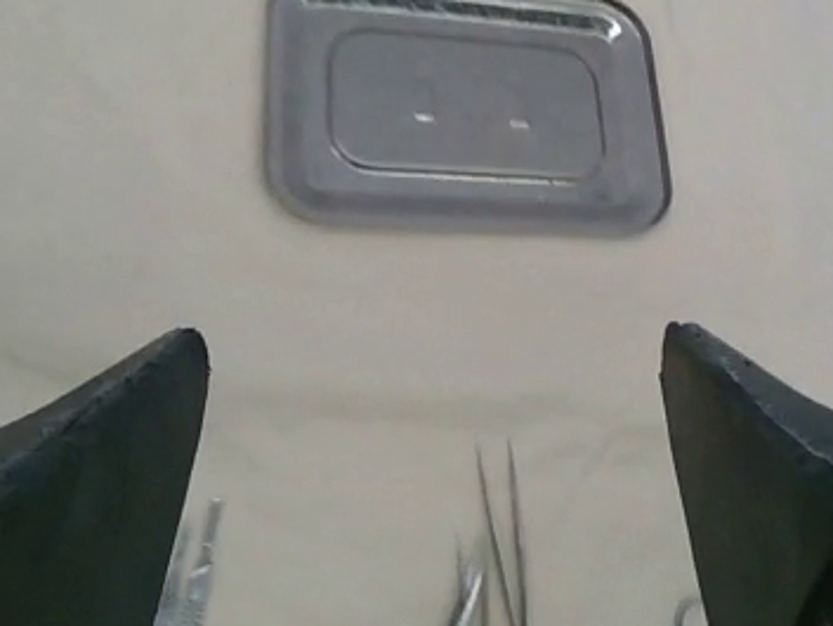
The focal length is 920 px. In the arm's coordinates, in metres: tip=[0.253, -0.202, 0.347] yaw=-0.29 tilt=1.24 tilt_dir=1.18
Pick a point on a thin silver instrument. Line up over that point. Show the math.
Thin silver instrument: pixel (515, 605)
Spot straight below the gripper: (268, 493)
Offset right in the picture ≈ 0.125 m
Offset up in the picture ≈ -0.051 m
Picture right, in the arm's axes = (cos(yaw), sin(yaw)) = (cos(-0.29), sin(-0.29)) = (0.958, -0.286)
Picture up, in the arm's axes = (-sin(yaw), cos(yaw)) = (0.286, 0.958)
Move = offset right * picture right + offset up * picture up = 0.125 * (0.958, -0.286) + (-0.051) * (0.286, 0.958) = (0.105, -0.085) m
New position = tip + move = (0.253, -0.202) + (0.105, -0.085) = (0.358, -0.287) m
Distance to move = sqrt(0.105^2 + (-0.085)^2) = 0.135 m
Lined up to begin with (within 0.02 m)? 0.135 >= 0.02, so no
